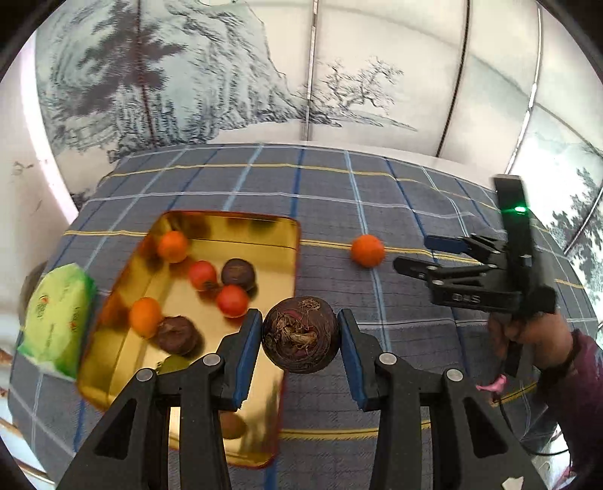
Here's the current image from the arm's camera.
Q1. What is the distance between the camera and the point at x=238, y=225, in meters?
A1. 0.266 meters

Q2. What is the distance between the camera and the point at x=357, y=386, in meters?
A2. 0.069 meters

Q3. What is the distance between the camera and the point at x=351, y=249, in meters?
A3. 0.273 meters

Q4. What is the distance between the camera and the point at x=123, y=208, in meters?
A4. 0.341 meters

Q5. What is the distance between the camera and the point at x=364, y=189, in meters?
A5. 0.404 meters

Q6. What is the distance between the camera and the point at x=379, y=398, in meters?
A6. 0.061 meters

